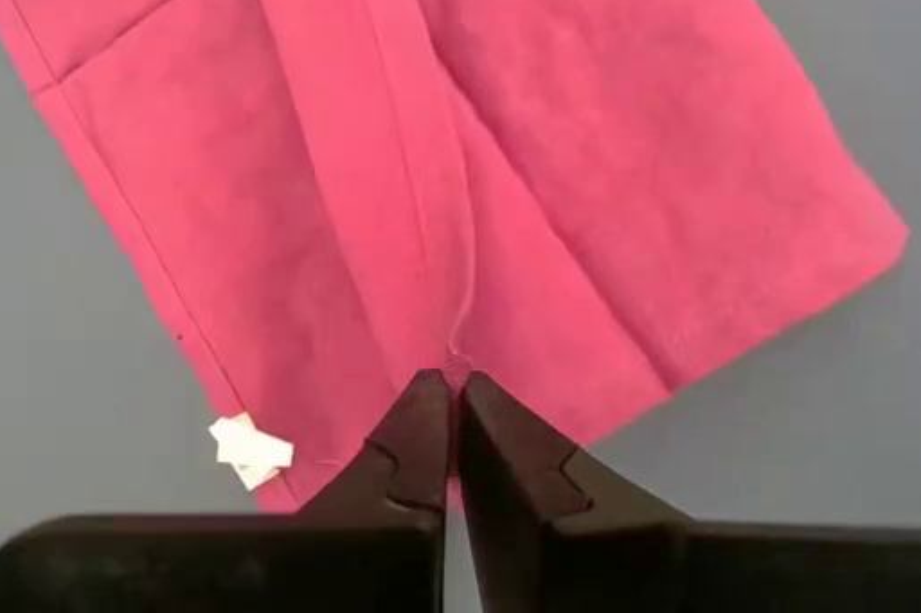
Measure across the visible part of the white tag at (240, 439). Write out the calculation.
Actual size ~ 3.0 cm
Edges: (218, 419), (277, 474)
Size in pixels = sqrt((277 - 218)**2 + (474 - 419)**2) = 81 px
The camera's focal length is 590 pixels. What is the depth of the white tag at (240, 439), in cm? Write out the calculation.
Depth = focal length * actual size / size in pixels = 590 * 3.0 / 81 = 21.9 cm
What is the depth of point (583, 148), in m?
0.193
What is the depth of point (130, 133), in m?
0.227
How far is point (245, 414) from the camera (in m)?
0.216
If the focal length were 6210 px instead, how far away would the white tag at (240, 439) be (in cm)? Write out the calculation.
Depth = focal length * actual size / size in pixels = 6210 * 3.0 / 81 = 230.0 cm
